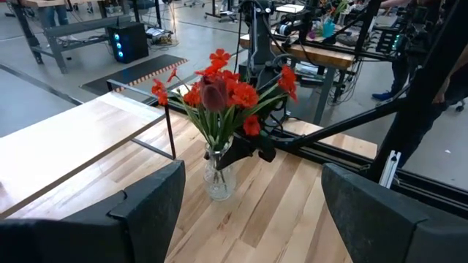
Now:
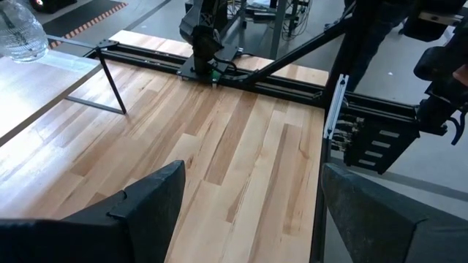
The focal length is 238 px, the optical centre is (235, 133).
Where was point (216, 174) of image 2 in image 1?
[252, 235]
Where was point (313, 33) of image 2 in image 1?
[360, 101]
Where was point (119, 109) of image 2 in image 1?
[170, 154]
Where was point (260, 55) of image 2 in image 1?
[306, 118]
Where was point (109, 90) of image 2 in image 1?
[164, 136]
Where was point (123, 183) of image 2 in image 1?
hidden
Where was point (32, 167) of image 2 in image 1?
[87, 196]
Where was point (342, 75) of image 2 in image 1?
[394, 151]
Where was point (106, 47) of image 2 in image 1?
[168, 98]
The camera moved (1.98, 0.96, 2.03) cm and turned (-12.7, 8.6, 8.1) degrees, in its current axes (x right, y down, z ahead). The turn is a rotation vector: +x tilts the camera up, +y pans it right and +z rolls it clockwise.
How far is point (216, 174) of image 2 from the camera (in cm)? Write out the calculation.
Same point in image 1: (252, 235)
Lens distortion: small
Corrected for the turn = (252, 235) rotated by (12.7, -8.6, -8.1) degrees = (226, 176)
Shift in x = 226 - 216 = 10 px
Pixels from centre = 226 - 235 = -9 px
Depth = (focal length * move right - pixels from centre * move ahead) / shift = (238 * 1.98 - (-9) * 2.03) / 10 = (471.24 - (-18.27)) / 10 = 489.51 / 10 = 49.0 cm
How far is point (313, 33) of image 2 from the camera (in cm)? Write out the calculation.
Same point in image 1: (360, 101)
Lens distortion: small
Corrected for the turn = (360, 101) rotated by (12.7, -8.6, -8.1) degrees = (314, 33)
Shift in x = 314 - 313 = 1 px, too small to triangulate
Depth by eye ~ 253.9 cm
